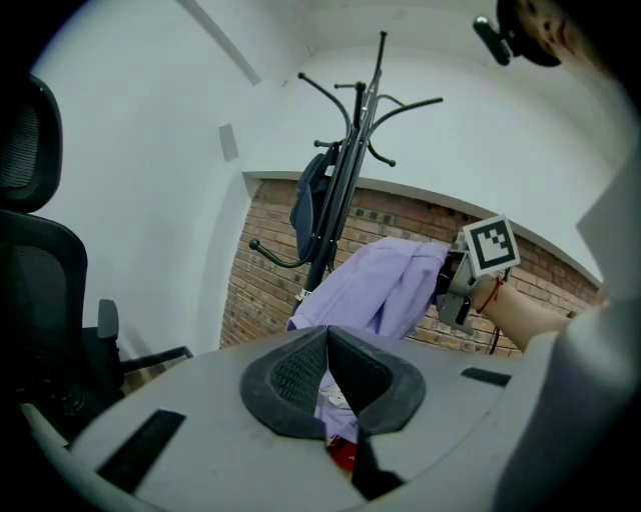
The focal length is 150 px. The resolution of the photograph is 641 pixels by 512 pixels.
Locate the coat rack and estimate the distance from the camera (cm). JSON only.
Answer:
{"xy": [346, 170], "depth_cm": 29.1}

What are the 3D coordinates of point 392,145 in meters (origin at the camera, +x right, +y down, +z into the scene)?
(0.307, -0.476, 0.541)

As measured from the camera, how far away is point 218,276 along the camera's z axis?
885 mm

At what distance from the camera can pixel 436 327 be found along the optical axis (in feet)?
1.75

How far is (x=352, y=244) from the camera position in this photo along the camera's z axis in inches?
27.82

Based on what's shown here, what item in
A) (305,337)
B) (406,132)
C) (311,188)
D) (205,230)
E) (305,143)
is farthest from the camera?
(205,230)

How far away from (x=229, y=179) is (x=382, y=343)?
42.48 inches

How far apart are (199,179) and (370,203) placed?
37.83 inches

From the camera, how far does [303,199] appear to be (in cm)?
28.6

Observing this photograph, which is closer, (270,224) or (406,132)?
(406,132)

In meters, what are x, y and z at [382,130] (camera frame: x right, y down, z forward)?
(0.282, -0.581, 0.563)

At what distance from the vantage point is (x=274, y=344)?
0.08m

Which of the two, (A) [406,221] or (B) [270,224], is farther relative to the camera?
(B) [270,224]

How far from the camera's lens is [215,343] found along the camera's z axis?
0.90 m

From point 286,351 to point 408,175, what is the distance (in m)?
0.68

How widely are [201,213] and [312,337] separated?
1000 mm

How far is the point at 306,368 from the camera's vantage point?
78 mm

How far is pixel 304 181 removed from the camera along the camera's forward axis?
0.30 metres
